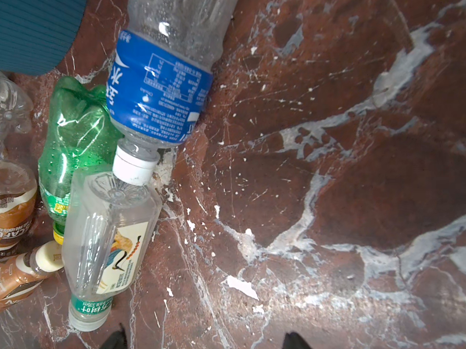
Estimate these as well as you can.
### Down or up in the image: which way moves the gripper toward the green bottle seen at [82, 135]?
Up

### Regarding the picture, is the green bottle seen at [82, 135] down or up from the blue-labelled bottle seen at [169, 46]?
Down

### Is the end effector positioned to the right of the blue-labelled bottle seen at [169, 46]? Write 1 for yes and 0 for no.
1

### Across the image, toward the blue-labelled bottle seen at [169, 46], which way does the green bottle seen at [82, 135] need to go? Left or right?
Right

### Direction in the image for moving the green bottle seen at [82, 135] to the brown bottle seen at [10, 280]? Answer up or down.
Down

